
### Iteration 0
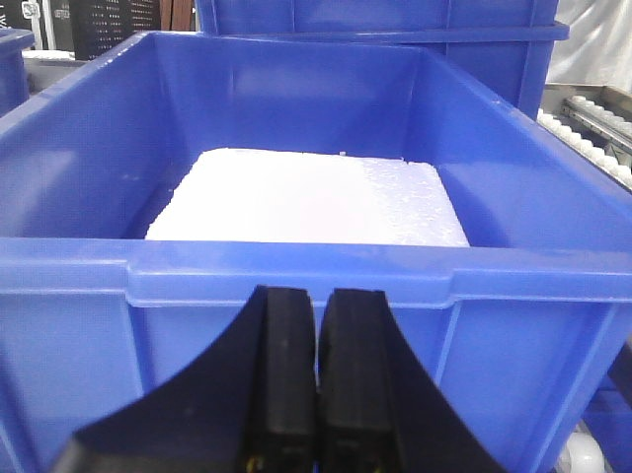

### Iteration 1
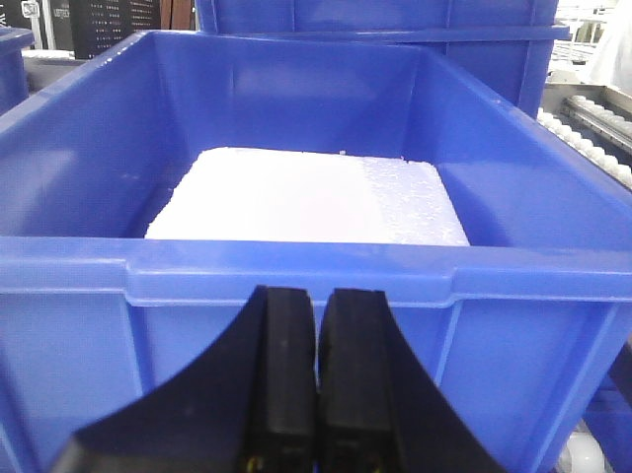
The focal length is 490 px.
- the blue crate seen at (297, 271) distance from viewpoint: 0.174 metres
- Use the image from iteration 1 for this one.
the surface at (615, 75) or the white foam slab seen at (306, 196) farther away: the surface at (615, 75)
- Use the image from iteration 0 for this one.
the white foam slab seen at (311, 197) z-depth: 0.431 metres
